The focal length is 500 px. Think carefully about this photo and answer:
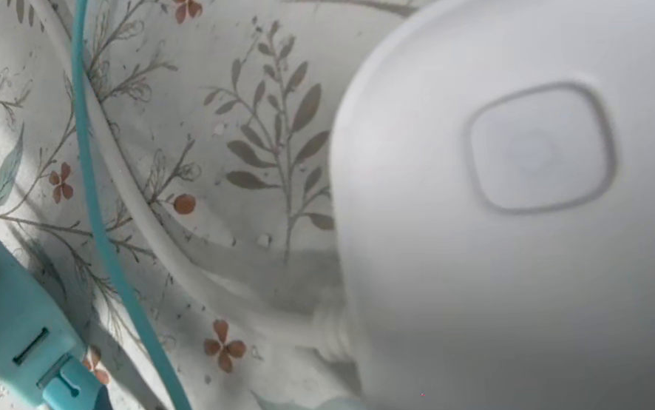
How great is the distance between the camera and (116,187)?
15.2 centimetres

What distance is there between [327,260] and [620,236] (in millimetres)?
59

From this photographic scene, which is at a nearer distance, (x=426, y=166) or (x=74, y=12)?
(x=426, y=166)

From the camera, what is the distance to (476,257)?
8.4 cm

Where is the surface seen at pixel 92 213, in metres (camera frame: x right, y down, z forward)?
(-0.078, 0.003, 0.155)

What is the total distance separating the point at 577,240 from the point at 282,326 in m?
0.068

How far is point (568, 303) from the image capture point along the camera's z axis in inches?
3.12

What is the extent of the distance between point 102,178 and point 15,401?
3.75 inches

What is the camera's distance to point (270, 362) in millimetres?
130

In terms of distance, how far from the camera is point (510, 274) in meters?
0.082

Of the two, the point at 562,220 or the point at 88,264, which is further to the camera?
the point at 88,264

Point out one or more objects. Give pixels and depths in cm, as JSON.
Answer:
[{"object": "teal adapter", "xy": [10, 323], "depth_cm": 12.5}]

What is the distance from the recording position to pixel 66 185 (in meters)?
0.161

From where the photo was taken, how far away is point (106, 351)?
0.152 meters

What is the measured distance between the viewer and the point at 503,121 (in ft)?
0.270

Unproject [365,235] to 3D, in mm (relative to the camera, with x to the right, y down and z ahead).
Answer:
(5, 5, 90)

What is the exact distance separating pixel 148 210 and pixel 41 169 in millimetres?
61

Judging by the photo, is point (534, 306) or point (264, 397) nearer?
point (534, 306)
